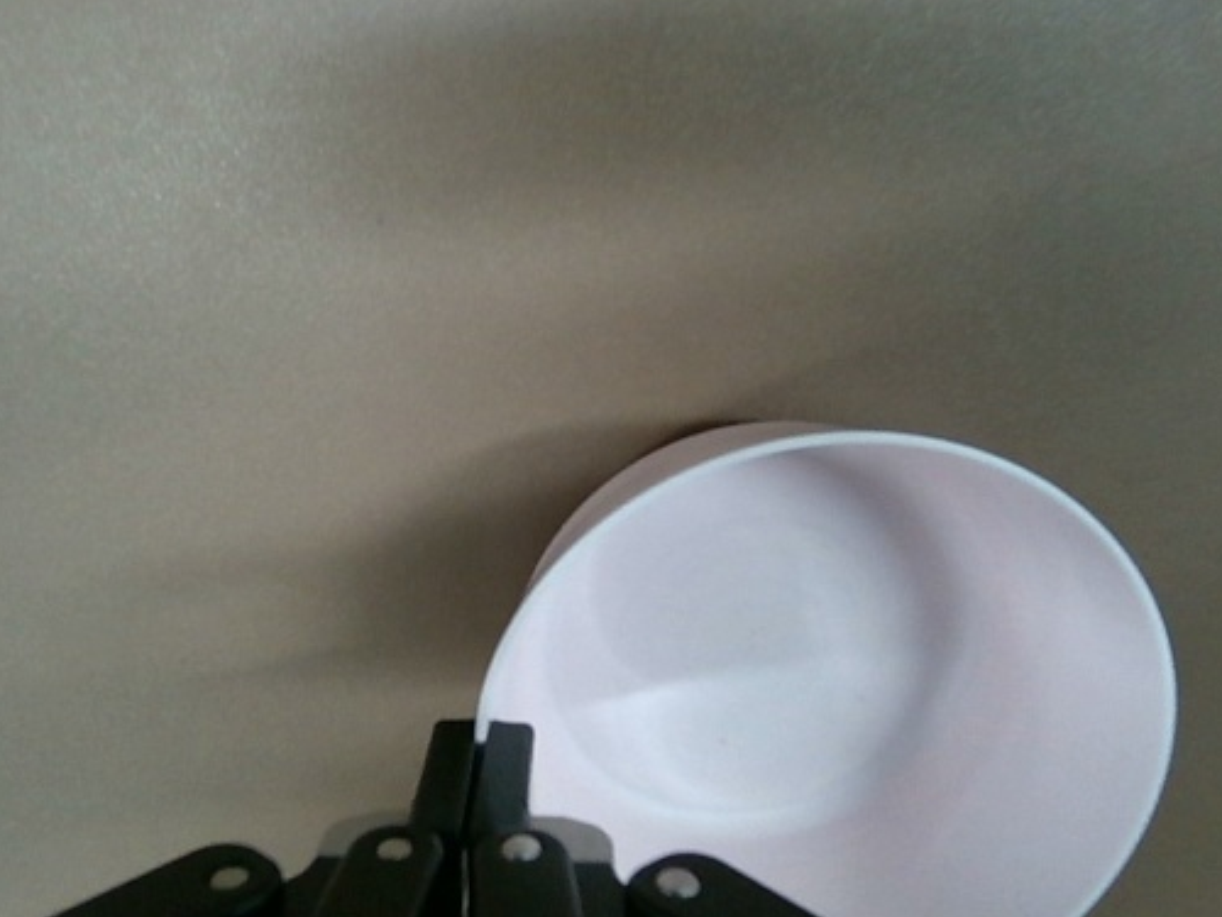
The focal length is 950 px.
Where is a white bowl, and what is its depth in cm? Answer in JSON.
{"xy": [856, 666], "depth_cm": 19.5}
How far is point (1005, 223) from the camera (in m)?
0.170
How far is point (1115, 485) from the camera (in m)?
0.186
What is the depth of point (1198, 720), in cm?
20.4
